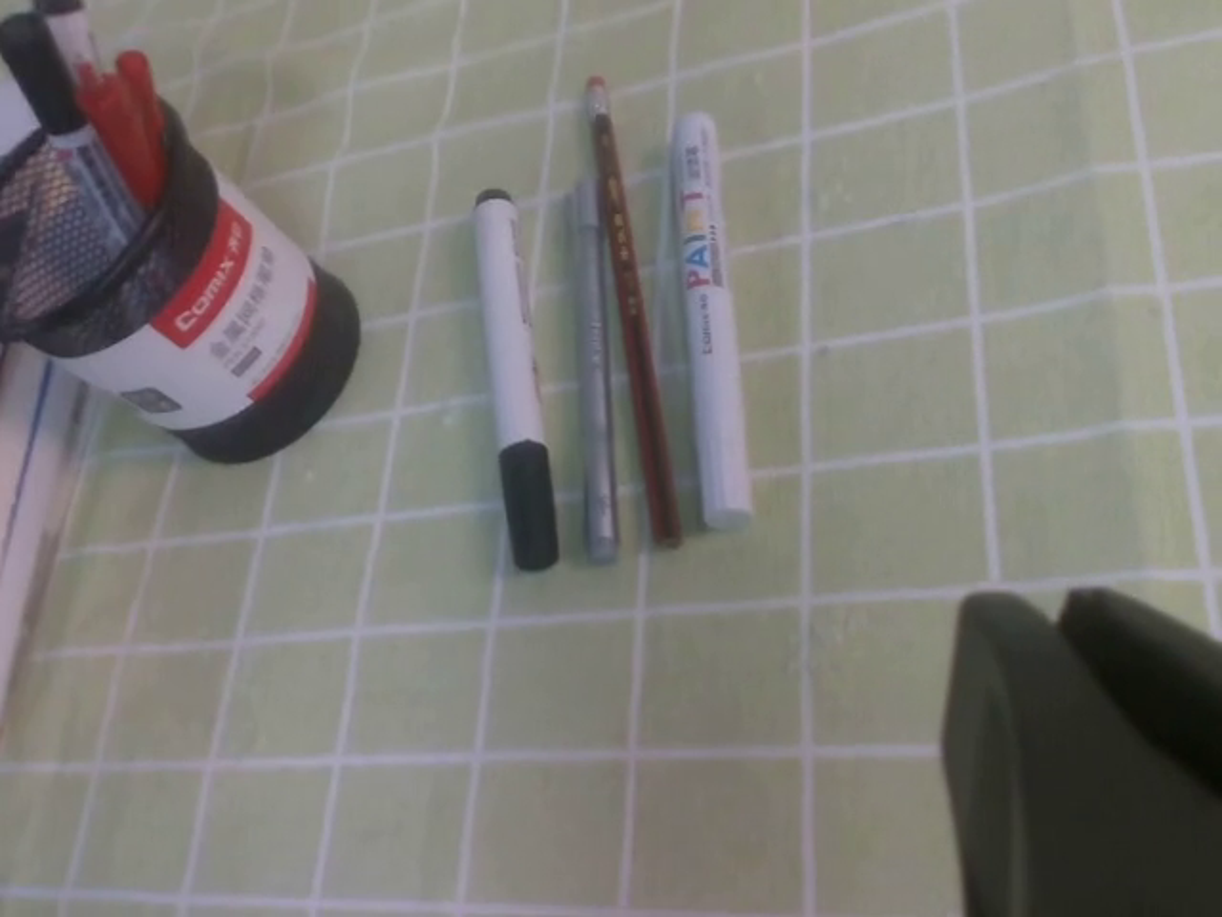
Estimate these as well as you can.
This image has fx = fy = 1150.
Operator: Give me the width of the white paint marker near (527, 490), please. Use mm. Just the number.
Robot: 16
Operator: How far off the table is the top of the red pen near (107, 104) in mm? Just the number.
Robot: 128
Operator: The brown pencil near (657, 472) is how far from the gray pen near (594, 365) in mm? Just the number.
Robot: 46
